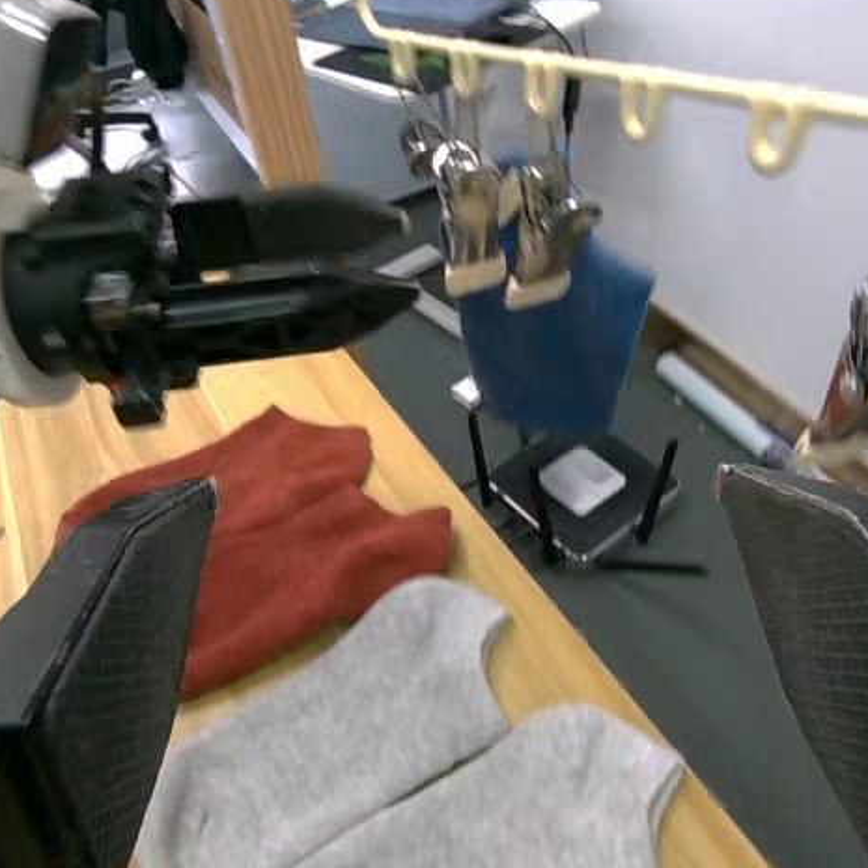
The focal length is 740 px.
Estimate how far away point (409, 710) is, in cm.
31.5
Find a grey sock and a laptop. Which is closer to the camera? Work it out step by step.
Grey sock: pixel (398, 704), depth: about 31.8 cm
Laptop: pixel (473, 0), depth: about 111.3 cm
Compare the depths: 31.8 < 111.3
Closer: grey sock
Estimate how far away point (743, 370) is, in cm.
120.2
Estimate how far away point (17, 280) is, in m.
0.198
